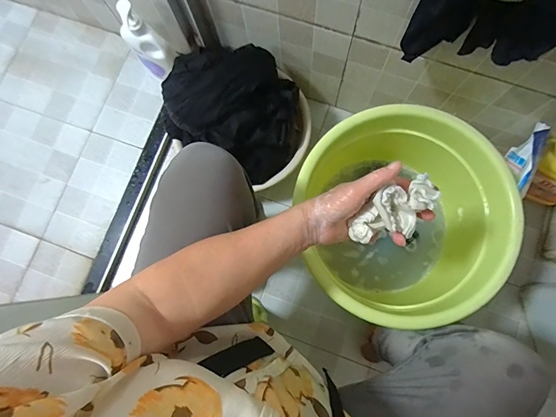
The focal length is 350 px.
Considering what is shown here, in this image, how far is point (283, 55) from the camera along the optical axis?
780 mm

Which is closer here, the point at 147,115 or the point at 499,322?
the point at 499,322

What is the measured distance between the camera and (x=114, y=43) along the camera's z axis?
0.929m

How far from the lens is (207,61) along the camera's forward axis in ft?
2.194

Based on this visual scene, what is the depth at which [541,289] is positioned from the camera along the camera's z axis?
2.513 feet

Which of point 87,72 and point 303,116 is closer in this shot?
point 303,116

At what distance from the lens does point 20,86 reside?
940 millimetres

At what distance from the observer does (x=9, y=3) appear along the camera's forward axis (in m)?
0.942

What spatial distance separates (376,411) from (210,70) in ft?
2.041

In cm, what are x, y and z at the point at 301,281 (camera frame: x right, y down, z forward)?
(5.8, 17.8, 84.9)

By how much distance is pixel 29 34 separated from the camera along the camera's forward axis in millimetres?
974

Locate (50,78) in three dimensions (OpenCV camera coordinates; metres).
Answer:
(-0.639, -0.365, 0.988)

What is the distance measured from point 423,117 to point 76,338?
0.548 m

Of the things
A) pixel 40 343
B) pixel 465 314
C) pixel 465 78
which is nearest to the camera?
pixel 40 343

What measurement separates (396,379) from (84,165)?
87.0 centimetres

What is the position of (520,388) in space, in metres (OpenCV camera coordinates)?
(0.277, 0.205, 0.390)

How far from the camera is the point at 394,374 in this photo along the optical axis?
1.559 ft

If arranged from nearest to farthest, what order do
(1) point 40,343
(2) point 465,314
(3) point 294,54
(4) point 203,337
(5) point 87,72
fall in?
(1) point 40,343
(4) point 203,337
(2) point 465,314
(3) point 294,54
(5) point 87,72

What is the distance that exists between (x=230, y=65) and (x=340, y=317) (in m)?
0.608

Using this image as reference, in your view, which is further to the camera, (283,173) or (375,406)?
(283,173)

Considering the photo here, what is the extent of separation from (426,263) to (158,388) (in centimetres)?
60.7

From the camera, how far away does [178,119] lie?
29.09 inches

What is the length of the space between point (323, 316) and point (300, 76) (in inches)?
22.99
